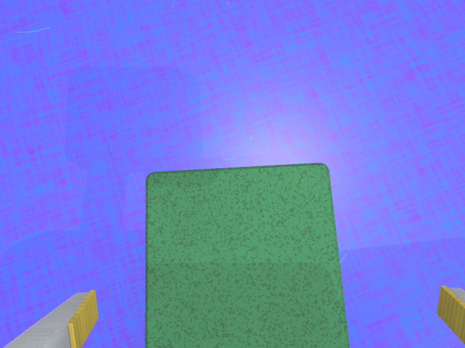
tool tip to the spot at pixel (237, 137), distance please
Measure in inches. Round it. ~3 in
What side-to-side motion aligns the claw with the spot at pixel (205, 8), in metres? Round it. 0.02 m to the left
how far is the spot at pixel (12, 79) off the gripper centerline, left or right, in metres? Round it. 0.11 m to the left
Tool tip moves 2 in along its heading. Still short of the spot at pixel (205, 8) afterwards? Yes
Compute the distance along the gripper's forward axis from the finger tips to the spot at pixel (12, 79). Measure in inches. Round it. ~3 in
